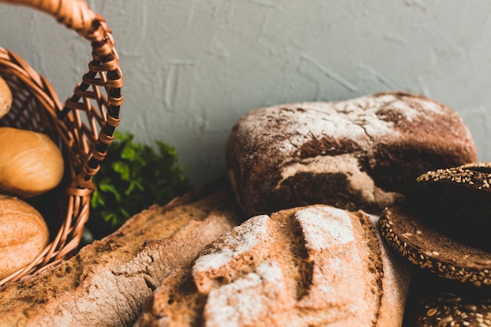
Question: Say how far the fresh herb sprig near 133,182 is from point 283,30. In inches, please. Roughly is fine. Leave out the unit.
Answer: 7

Question: Say how far the bread loaf near 287,276 is from point 4,34. In inches, please. Roughly is fine. Leave out the unit.
Answer: 12

Question: is the camera less than 38in away from point 283,30
Return a boolean.
Answer: True

Question: Compute the depth of the bread loaf near 287,276 in camera coordinates. In inches, please. Roughly is fine. Leave out the unit.
Answer: 14

Question: How much distance separates the camera from the fresh herb sprig near 133,182 in inches? Roughly is fine. Leave out the unit.
Answer: 18

